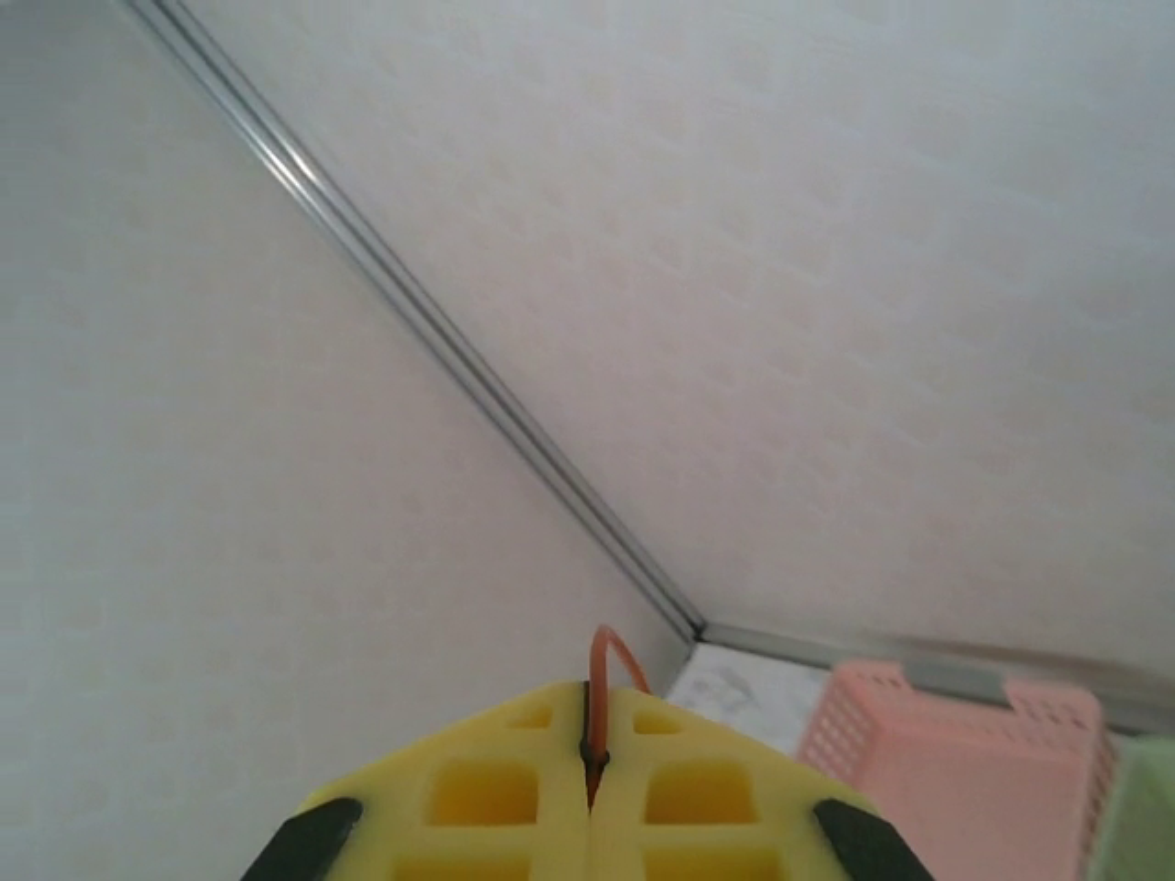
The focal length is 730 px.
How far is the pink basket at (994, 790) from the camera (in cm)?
50.8
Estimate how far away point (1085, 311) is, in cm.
34.7
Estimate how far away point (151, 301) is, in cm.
64.5
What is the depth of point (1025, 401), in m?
0.406
